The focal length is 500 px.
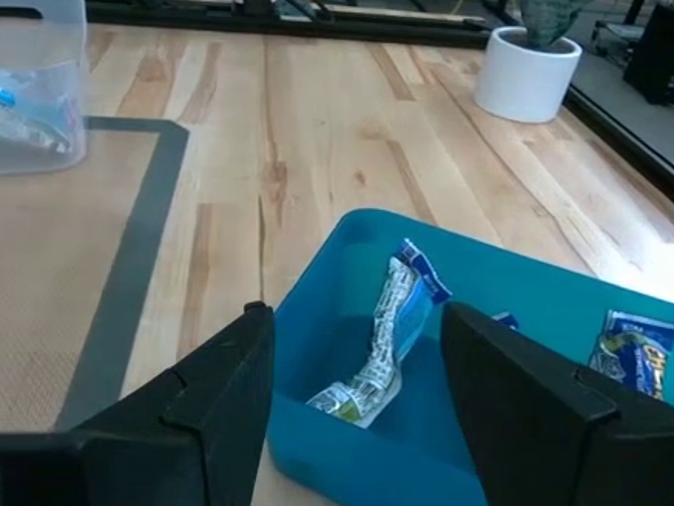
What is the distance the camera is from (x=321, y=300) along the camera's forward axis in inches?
9.87

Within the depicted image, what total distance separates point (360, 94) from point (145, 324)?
1.243 ft

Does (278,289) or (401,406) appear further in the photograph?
(278,289)

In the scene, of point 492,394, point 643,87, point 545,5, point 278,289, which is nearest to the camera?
point 492,394

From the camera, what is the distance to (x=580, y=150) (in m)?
0.509

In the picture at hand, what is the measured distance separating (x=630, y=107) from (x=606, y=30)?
38.07 inches

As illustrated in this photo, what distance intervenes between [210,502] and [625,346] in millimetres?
215

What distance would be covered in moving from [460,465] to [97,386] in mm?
174

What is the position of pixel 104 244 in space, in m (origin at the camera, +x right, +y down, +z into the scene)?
(-0.149, -0.005, 0.315)

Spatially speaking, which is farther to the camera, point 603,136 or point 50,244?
point 603,136

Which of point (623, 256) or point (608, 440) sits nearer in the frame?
point (608, 440)

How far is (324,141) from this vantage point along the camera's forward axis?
460 mm

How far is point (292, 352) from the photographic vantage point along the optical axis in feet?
0.757

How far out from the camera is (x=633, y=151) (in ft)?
1.627

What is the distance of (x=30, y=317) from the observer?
10.38 inches

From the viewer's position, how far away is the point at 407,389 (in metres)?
0.259

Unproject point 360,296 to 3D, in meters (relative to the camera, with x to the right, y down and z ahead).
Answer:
(0.013, 0.025, 0.283)

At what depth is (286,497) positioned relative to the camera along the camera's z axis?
21.0 centimetres

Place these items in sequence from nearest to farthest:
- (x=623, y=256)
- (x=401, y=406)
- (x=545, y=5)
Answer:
1. (x=401, y=406)
2. (x=623, y=256)
3. (x=545, y=5)

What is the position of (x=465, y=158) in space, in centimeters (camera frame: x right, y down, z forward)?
(11.8, -8.7, 46.6)

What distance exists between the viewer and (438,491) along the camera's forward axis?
6.80 inches

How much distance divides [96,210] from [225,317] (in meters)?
0.136

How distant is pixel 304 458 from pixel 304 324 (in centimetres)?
6.2
